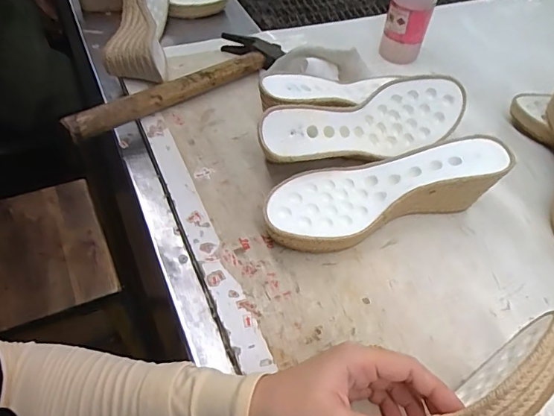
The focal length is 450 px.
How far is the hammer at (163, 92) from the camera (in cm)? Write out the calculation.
Opposite edges: (62, 123), (268, 41)
True size across the line of sight ≈ 27.8 cm
Size in pixels = √((268 − 62)² + (123 − 41)²) = 222 px
Depth = focal length × true size ÷ size in pixels = 450 × 27.8 ÷ 222 = 56.4 cm
